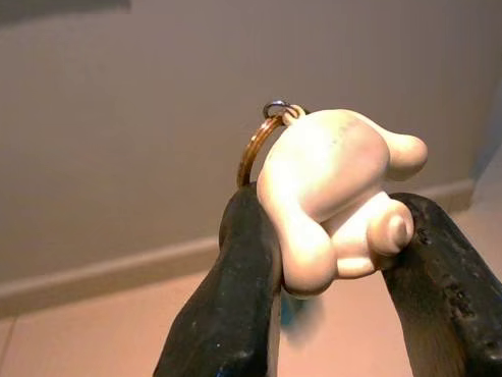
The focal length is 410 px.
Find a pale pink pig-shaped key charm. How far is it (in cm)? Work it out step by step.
Pixel: (340, 228)
Edges: (323, 110), (372, 271)
Size in the image = √((372 − 323)² + (271 − 110)²) = 168 px
Actual size ≈ 3.5 cm
Distance from the camera = focal length × actual size / size in the image = 410 × 3.5 / 168 = 8.5 cm
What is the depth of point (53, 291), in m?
0.887
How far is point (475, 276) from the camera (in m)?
0.067
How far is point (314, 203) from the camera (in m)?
0.080
